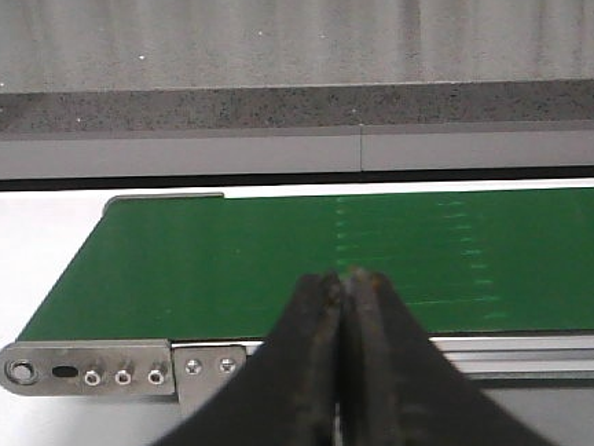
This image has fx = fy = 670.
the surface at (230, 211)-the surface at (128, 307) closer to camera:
The surface at (128, 307)
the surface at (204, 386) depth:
32.5 centimeters
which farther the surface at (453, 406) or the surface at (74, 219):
The surface at (74, 219)
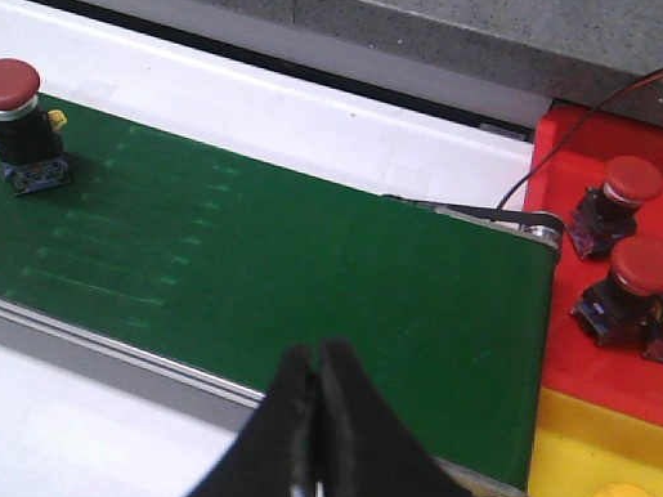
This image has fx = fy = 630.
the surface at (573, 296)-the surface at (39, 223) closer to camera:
The surface at (39, 223)
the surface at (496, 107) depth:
53.1 centimeters
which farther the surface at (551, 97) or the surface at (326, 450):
The surface at (551, 97)
